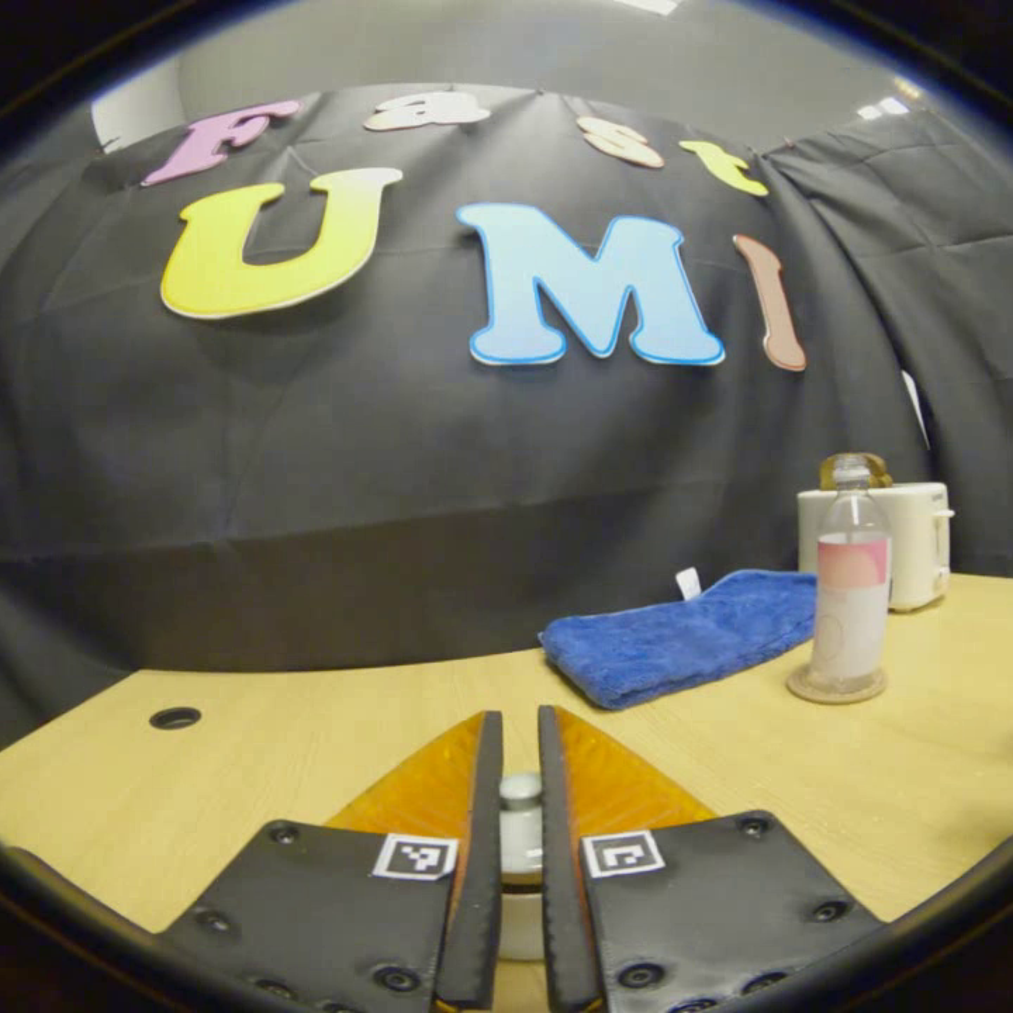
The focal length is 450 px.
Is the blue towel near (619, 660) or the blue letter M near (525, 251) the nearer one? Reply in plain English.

the blue towel

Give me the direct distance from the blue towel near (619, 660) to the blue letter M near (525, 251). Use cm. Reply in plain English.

I get 59.2 cm.

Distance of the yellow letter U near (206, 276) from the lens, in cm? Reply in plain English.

The yellow letter U near (206, 276) sits about 41.8 cm away.

